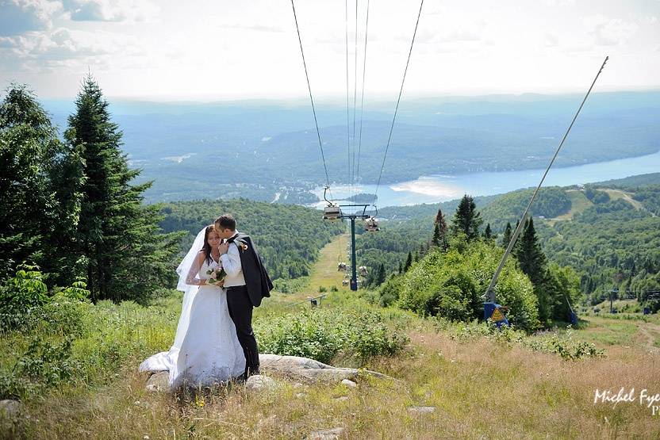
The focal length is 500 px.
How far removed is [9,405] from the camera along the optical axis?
544 cm

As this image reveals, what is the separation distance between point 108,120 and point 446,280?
21.0 metres

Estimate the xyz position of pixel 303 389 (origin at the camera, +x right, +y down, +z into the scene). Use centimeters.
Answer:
(-35, 223, 657)

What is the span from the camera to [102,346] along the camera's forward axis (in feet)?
24.9

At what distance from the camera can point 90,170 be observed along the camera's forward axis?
24.5m

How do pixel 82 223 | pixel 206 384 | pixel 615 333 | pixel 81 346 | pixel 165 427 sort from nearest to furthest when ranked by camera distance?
1. pixel 165 427
2. pixel 206 384
3. pixel 81 346
4. pixel 82 223
5. pixel 615 333

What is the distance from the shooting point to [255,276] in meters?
6.71

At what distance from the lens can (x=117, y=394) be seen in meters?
5.85

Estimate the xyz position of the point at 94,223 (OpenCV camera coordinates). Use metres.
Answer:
(-11.10, 0.15, 23.61)

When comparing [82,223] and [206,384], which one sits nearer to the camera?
[206,384]

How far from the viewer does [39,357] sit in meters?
6.74

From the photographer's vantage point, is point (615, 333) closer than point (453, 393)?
No

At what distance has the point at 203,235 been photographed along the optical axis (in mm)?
6898

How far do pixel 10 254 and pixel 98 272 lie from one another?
696 cm

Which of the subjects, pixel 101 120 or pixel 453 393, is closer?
pixel 453 393

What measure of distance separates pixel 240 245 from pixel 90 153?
21147 mm

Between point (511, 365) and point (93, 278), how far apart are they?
2239cm

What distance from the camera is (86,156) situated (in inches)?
956

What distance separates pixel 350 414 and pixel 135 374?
9.87 ft

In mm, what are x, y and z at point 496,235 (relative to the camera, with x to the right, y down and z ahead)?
(24283, 2202, 73125)

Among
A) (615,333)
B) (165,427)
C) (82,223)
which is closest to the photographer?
(165,427)

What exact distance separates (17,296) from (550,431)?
942cm

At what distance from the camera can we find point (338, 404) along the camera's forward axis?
5.92 metres
